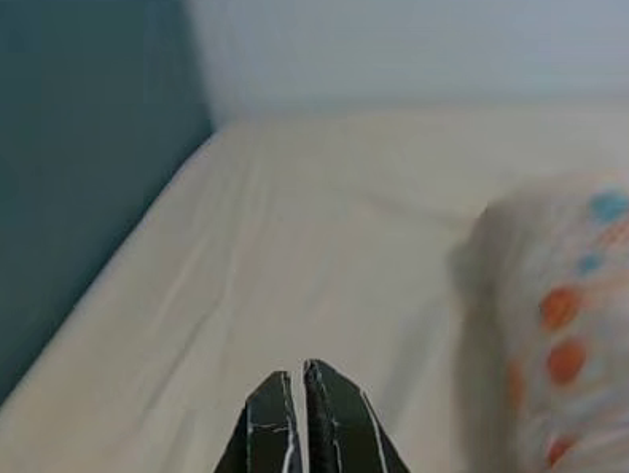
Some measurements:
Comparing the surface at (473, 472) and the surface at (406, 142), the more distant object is the surface at (406, 142).
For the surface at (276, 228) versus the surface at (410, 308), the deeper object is the surface at (276, 228).
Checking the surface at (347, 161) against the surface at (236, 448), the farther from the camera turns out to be the surface at (347, 161).
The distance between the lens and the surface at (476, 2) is 84 cm.
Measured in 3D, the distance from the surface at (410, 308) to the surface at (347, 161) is 29 cm.
